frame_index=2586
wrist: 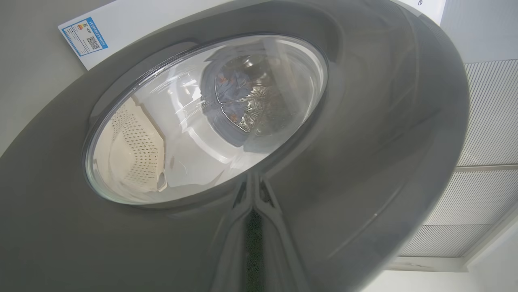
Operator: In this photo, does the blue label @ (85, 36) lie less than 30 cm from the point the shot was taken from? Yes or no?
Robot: No.
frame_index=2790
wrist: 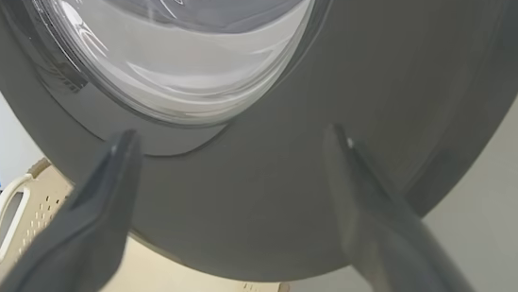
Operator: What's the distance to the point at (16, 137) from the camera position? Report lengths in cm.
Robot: 56.6
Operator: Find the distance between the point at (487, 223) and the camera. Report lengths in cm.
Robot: 78.9
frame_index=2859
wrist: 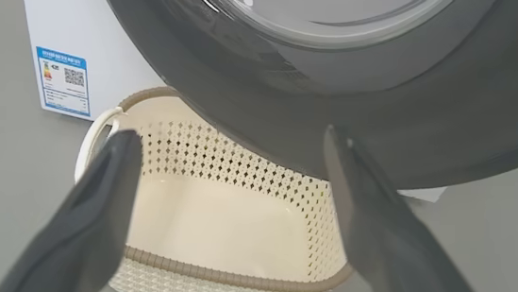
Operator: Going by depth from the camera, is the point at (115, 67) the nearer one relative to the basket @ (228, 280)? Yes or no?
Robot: No.
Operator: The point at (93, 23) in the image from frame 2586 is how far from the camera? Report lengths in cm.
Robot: 45.0
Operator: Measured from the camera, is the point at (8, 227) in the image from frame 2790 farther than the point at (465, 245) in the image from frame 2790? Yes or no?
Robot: No.
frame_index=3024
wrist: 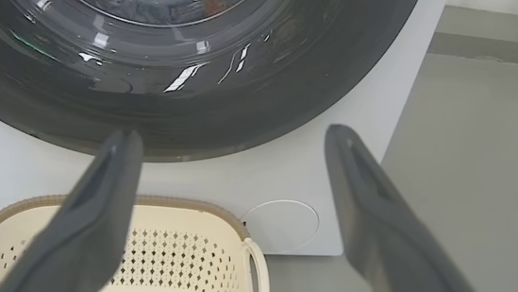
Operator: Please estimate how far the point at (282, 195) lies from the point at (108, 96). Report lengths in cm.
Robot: 25.6
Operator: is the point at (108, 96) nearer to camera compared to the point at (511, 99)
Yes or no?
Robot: Yes.
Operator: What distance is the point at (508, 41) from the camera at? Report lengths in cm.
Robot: 135.7
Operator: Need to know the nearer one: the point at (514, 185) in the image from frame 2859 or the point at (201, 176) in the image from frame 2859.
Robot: point at (201, 176) in the image from frame 2859
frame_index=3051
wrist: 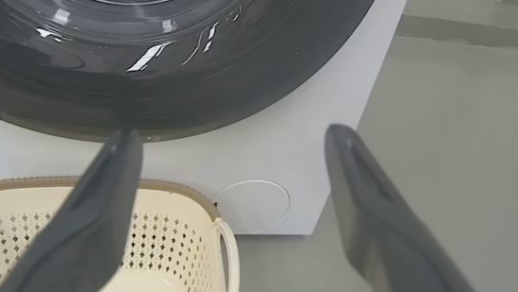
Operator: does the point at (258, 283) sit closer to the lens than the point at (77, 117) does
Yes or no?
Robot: No.
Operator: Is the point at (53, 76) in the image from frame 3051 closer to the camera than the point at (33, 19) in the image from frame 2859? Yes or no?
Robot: Yes.
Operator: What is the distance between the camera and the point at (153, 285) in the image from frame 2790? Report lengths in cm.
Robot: 61.0
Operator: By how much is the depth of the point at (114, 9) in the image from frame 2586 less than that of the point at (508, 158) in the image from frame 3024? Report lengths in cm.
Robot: 55.5
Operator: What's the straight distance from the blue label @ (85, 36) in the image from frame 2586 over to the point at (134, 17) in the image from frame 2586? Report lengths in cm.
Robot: 18.1
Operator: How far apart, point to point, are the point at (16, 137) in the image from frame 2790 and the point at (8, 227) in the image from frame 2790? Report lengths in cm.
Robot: 10.7
